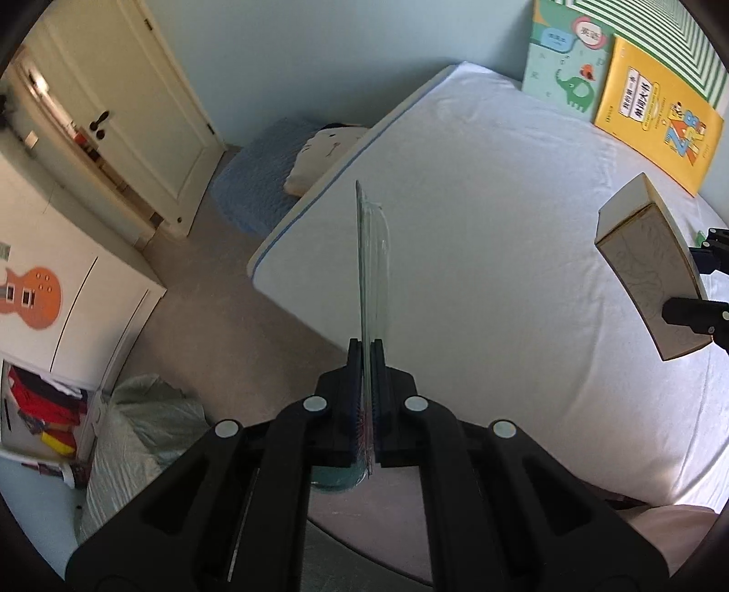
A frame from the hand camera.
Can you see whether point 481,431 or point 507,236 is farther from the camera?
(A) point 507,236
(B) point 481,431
A
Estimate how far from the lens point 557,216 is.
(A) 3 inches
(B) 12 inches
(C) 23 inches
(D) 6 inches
B
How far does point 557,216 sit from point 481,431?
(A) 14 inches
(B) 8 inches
A
